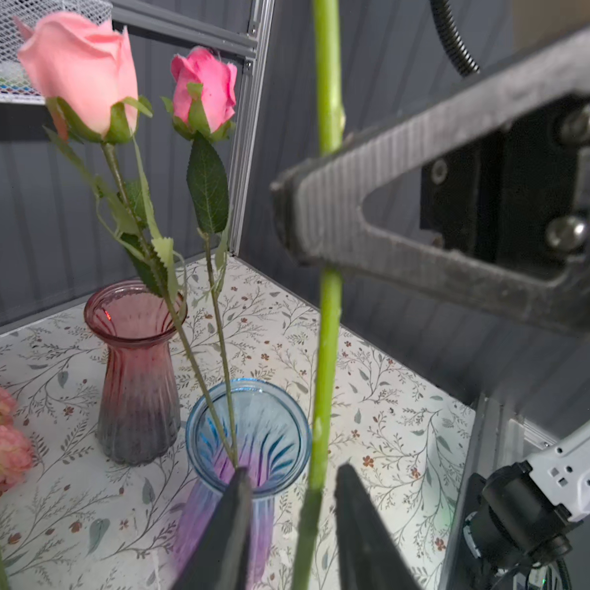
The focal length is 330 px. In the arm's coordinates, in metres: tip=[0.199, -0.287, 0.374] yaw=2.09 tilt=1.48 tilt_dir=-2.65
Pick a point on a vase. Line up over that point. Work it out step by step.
Vase: at (127, 316)
Where the gripper would land: below the picture
Offset right in the picture: about -0.155 m
Offset up in the picture: about 0.258 m
Picture right, in the arm's axes = (cos(yaw), sin(yaw)) = (cos(2.09), sin(2.09)) = (-0.496, 0.868)
Picture up, in the arm's axes = (-sin(yaw), cos(yaw)) = (-0.868, -0.496)
Move = offset right * picture right + offset up * picture up = -0.155 * (-0.496, 0.868) + 0.258 * (-0.868, -0.496) = (-0.147, -0.263) m
Target = tip + move = (0.199, -0.287) + (-0.147, -0.263) = (0.052, -0.550) m
Length of the move = sqrt((-0.147)^2 + (-0.263)^2) = 0.301 m
Lined up before the move (within 0.02 m)? 0.301 >= 0.02, so no
